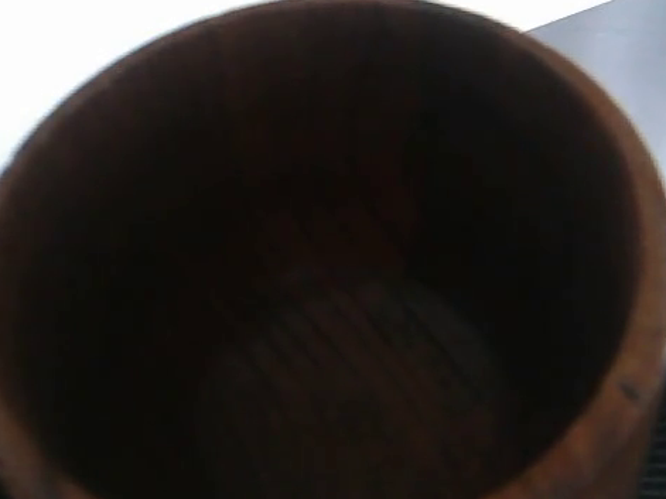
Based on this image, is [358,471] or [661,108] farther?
[661,108]

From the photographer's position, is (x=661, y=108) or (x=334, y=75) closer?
(x=334, y=75)

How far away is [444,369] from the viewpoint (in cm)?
12.6

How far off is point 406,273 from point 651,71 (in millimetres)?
593

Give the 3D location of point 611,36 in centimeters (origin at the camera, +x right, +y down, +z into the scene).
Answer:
(25.8, -19.8, 63.6)

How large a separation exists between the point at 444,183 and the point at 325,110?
0.92 inches

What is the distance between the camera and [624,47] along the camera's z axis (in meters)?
0.634

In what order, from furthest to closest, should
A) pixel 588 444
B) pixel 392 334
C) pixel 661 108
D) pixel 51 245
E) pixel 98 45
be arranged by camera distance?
1. pixel 661 108
2. pixel 98 45
3. pixel 392 334
4. pixel 51 245
5. pixel 588 444

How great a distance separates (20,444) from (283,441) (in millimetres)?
57

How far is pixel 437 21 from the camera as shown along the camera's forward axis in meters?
0.099

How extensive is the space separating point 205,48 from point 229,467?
6.8cm

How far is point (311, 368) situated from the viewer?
126mm

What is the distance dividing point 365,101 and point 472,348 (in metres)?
0.049

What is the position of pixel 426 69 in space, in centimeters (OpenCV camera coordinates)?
(1.4, -2.7, 10.4)

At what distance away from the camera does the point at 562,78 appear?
0.294ft

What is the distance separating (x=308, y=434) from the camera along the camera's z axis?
0.397 ft

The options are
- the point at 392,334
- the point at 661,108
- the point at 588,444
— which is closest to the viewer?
the point at 588,444

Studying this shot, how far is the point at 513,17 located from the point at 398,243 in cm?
36.4

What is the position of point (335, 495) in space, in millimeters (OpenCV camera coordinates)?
(0, 39, 117)

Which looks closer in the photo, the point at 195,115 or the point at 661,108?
the point at 195,115

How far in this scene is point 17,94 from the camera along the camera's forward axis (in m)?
0.347

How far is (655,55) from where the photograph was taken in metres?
0.626

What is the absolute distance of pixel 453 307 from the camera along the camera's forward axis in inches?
5.12
